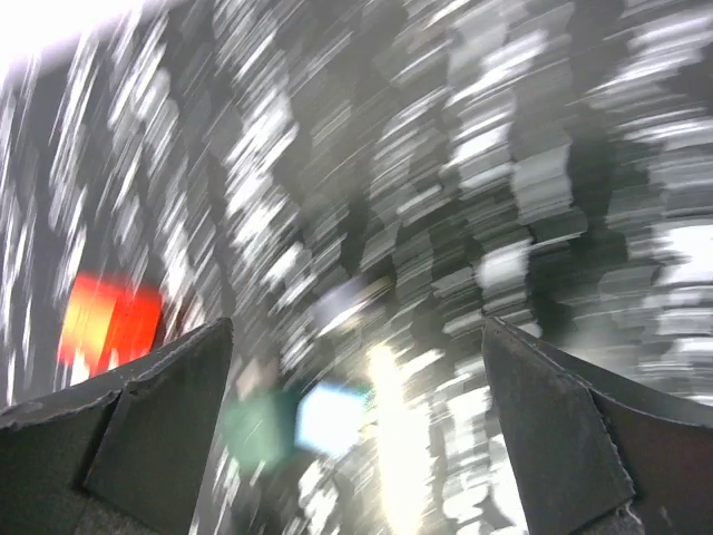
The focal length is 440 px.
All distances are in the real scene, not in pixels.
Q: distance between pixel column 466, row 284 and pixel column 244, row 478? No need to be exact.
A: about 28 centimeters
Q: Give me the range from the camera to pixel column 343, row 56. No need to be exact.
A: about 39 centimeters
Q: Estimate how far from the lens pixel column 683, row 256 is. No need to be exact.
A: about 29 centimeters
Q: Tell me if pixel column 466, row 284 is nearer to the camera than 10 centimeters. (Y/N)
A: N
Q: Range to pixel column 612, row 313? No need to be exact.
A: about 30 centimeters
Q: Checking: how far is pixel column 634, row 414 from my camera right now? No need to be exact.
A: about 7 centimeters
